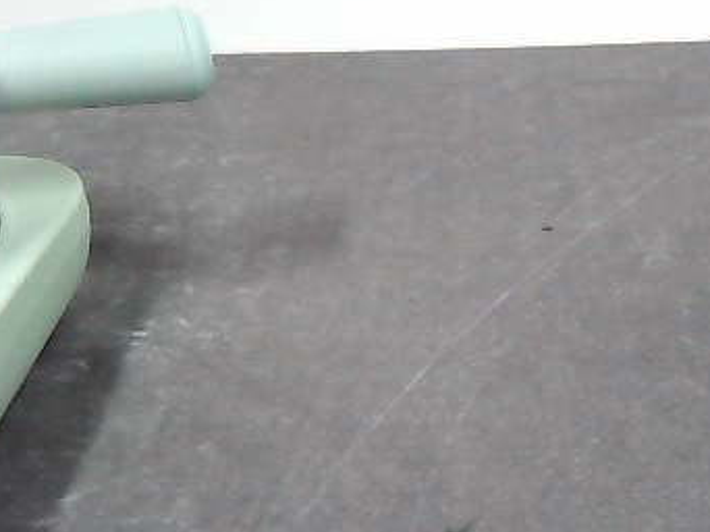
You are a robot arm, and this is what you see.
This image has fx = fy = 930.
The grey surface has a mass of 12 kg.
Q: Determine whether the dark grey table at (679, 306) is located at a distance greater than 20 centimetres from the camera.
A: yep
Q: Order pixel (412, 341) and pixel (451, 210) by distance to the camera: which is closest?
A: pixel (412, 341)
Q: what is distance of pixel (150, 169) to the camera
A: ~53.2 centimetres
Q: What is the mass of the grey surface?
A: 12 kg
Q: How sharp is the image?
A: Somewhat soft and grainy
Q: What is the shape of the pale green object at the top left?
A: A cylinder with a rounded end
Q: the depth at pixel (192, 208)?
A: ~48.7 centimetres
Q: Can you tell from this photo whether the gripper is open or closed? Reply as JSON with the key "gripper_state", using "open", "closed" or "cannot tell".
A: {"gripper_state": "cannot tell"}
